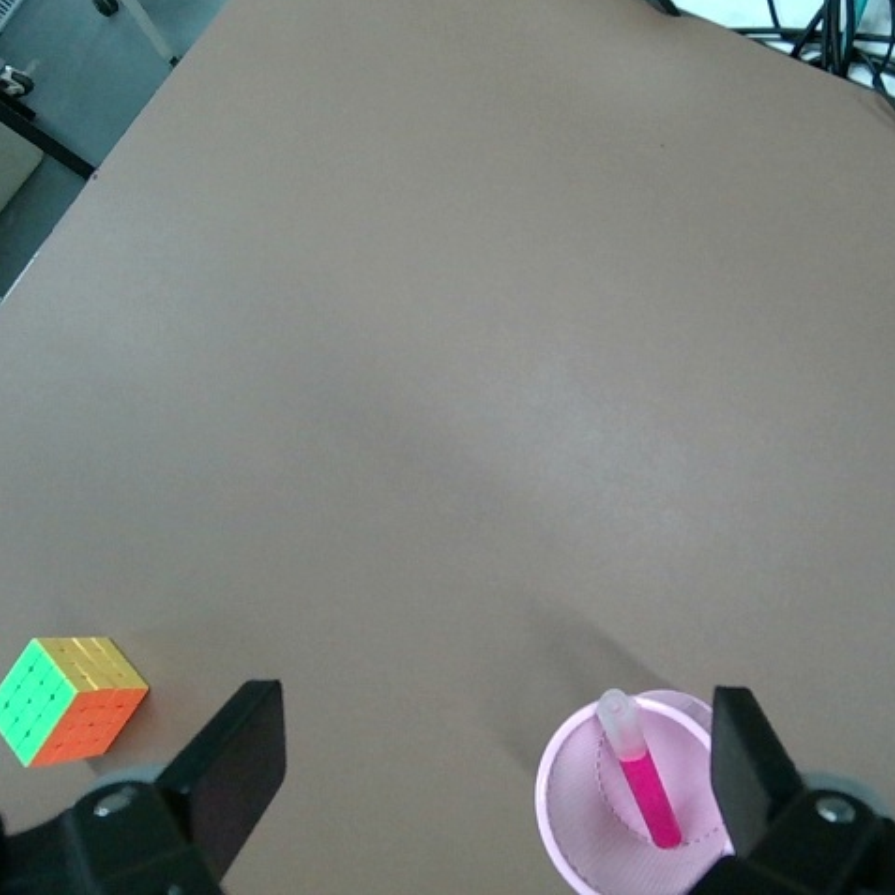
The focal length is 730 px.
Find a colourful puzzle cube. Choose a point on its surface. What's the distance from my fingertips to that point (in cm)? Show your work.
Where the fingertips would meet: at (498, 727), depth ≈ 16.4 cm
Colourful puzzle cube: at (68, 700), depth ≈ 47.0 cm
Ahead = object depth - fingertip depth = 47.0 - 16.4 = 30.6 cm
Right of the fingertips ≈ -30.0 cm
Down from the fingertips ≈ 10.0 cm
Straight-line distance = sqrt(ahead^2 + right^2 + down^2) = sqrt(30.6^2 + (-30.0)^2 + 10.0^2) = 44.0 cm
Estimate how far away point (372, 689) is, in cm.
46.9
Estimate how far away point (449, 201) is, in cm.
53.8
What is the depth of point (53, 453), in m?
0.606
